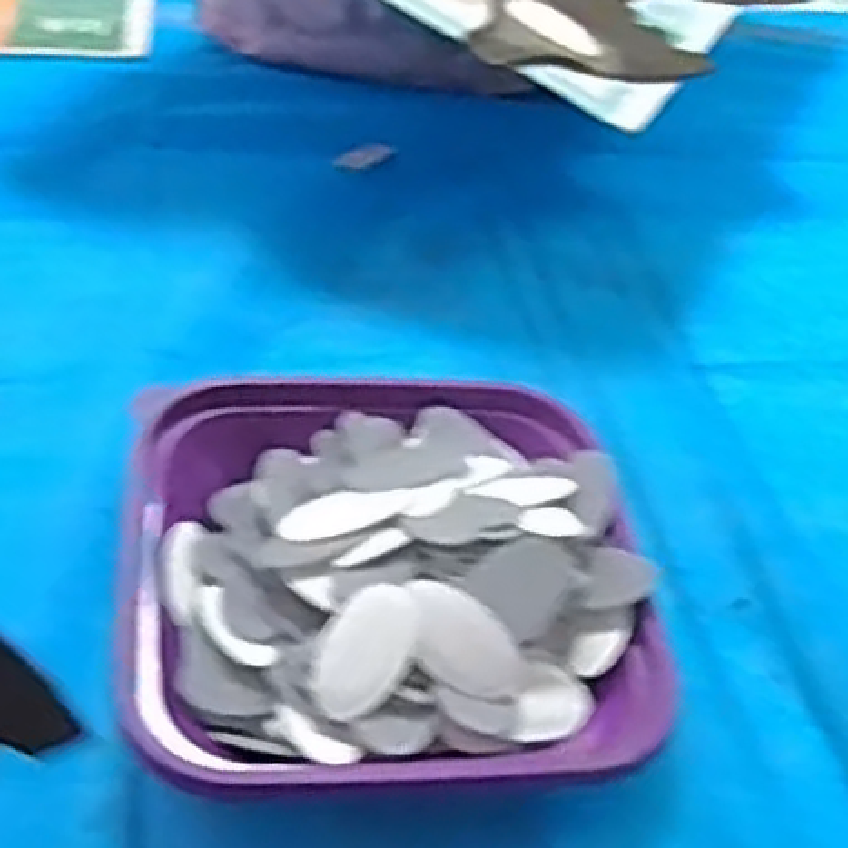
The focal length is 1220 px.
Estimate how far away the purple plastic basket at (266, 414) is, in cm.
45.1
